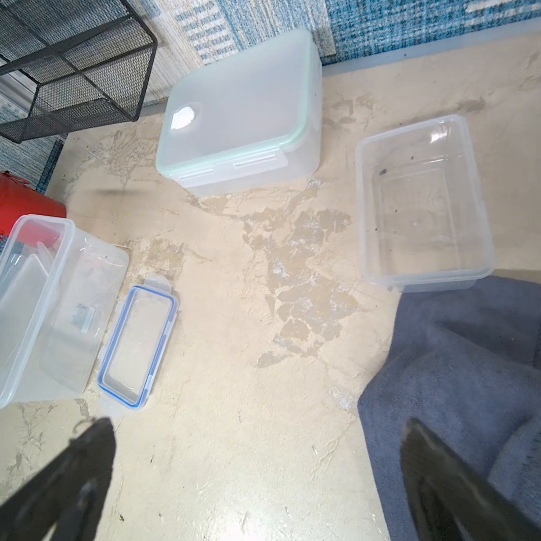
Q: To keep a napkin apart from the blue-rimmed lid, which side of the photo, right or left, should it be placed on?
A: right
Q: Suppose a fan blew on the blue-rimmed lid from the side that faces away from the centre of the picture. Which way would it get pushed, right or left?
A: right
